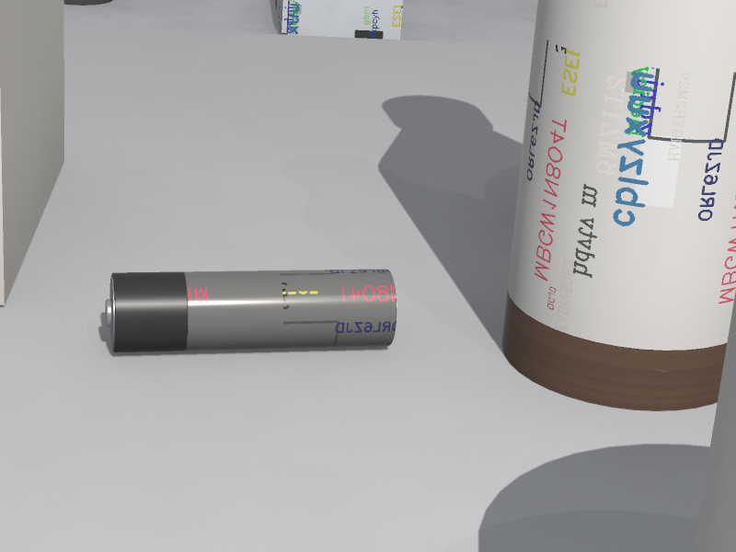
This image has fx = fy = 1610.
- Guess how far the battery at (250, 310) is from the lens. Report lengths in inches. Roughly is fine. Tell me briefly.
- Somewhere near 14 in.
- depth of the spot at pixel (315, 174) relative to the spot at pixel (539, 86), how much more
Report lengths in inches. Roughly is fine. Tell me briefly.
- 6 in.
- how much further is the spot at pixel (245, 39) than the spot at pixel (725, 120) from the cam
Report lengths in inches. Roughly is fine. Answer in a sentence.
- The spot at pixel (245, 39) is farther by 13 in.
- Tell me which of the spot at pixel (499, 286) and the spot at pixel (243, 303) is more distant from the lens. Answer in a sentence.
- The spot at pixel (499, 286), it's more distant.
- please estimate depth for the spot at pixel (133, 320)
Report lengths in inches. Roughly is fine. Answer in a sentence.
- Its depth is about 14 in.
